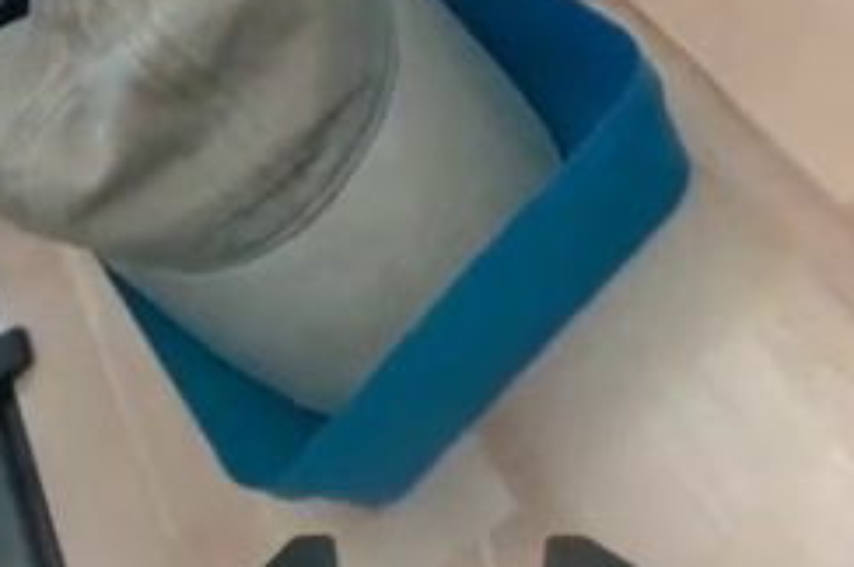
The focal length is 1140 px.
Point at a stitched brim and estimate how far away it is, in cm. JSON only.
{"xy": [306, 313], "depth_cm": 38.1}
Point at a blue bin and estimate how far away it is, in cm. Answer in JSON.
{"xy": [355, 456], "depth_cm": 38.4}
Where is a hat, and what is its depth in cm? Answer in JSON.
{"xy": [246, 120], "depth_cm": 35.5}
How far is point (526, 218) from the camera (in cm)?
34.6
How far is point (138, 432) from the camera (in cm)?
51.7
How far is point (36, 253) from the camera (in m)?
0.614
